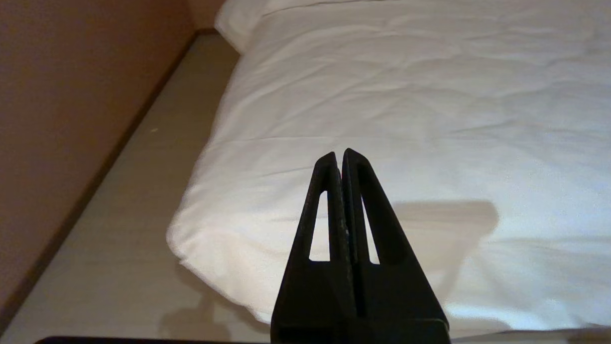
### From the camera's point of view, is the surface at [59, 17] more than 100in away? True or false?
false

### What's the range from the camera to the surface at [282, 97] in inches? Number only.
24.6

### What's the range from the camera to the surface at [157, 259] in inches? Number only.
41.8

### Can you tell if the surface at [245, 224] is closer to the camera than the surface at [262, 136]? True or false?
true

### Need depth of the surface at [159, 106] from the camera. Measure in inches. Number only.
66.5

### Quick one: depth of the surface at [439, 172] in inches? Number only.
18.2

